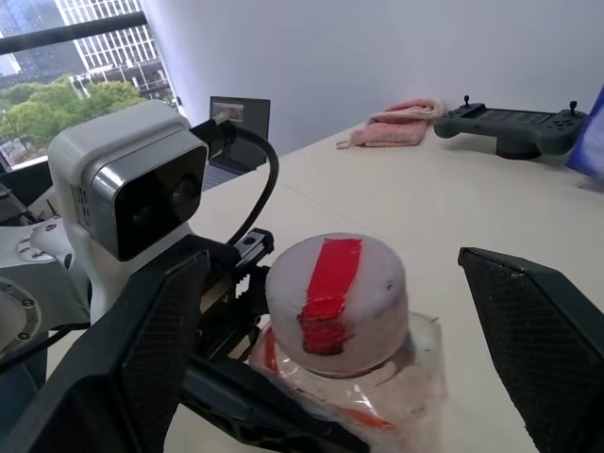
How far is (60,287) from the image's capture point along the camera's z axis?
20.0 centimetres

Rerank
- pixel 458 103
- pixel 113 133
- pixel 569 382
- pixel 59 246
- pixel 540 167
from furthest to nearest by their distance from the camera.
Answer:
pixel 458 103, pixel 540 167, pixel 59 246, pixel 113 133, pixel 569 382

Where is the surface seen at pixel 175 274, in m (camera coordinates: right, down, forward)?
(-0.026, 0.010, 0.080)

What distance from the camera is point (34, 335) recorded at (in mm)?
206

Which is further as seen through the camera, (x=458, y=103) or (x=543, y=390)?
(x=458, y=103)

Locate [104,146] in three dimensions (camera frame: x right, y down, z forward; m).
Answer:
(-0.062, -0.026, 0.118)

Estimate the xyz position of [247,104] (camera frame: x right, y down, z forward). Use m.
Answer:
(-0.132, -0.334, 0.993)

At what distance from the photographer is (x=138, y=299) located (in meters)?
0.070

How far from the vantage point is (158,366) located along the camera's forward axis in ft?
0.222

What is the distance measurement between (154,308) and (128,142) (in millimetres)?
75

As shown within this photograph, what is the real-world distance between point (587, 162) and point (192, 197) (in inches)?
18.73

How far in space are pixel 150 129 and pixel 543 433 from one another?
0.439 feet

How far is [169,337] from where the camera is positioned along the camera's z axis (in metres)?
0.074

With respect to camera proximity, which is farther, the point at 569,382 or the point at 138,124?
the point at 138,124

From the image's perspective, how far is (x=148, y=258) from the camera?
0.534 feet

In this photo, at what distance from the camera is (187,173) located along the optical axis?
0.448ft

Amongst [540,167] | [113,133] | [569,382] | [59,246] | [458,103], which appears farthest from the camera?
[458,103]

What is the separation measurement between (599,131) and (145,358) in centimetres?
53.2

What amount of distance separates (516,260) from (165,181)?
0.357 ft

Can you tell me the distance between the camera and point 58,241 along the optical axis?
196 mm

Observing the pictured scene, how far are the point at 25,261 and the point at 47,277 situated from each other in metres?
0.013

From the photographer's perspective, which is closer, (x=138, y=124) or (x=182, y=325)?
(x=182, y=325)

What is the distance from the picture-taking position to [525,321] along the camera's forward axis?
7.4 cm
